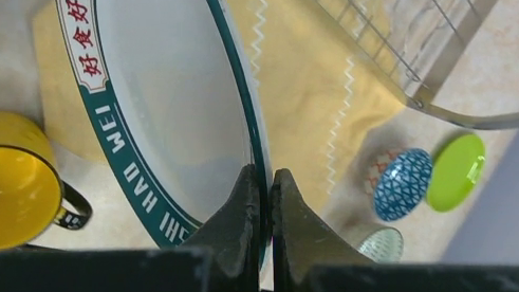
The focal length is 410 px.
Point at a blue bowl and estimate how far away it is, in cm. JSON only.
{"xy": [401, 189], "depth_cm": 63.2}
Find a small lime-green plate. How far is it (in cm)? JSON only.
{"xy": [459, 163], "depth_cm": 73.5}
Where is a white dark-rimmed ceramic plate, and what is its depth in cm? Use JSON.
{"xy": [159, 62], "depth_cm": 19.8}
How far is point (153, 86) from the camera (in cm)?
20.8
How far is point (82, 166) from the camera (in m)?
0.403
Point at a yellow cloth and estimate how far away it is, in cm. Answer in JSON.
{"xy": [320, 92], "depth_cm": 50.3}
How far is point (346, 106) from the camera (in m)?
0.528
